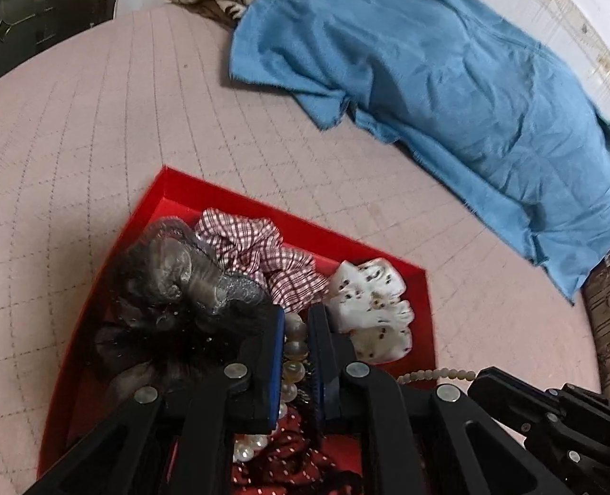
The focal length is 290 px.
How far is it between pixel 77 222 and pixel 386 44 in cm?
45.3

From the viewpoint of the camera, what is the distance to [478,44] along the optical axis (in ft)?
1.340

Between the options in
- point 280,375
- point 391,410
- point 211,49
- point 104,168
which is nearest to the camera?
point 391,410

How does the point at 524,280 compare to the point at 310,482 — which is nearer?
the point at 310,482

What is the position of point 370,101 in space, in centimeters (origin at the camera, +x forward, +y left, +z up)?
(42.5, -10.8, 23.5)

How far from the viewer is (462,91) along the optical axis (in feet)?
1.233

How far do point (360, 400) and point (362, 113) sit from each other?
44.9 centimetres

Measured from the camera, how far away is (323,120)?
35.9 cm

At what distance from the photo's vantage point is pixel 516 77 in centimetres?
39.0

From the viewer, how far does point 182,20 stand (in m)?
0.385

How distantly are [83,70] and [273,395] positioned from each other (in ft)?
1.401

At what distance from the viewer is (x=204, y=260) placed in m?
0.133

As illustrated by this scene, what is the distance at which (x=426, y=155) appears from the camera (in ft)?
1.466

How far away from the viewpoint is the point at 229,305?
127 millimetres

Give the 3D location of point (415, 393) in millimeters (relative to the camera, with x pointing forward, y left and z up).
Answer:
(73, -32, -42)

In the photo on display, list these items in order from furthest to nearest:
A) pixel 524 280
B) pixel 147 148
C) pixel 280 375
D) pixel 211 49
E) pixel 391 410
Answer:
pixel 524 280
pixel 211 49
pixel 147 148
pixel 280 375
pixel 391 410

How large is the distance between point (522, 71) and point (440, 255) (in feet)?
1.546

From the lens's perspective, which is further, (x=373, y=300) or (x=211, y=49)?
(x=211, y=49)

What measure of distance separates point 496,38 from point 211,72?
62.0 centimetres

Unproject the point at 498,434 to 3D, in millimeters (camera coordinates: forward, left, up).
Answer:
(49, -47, -46)

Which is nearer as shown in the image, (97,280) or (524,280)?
(97,280)

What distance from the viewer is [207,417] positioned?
6.0 cm

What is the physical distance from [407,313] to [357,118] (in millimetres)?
324
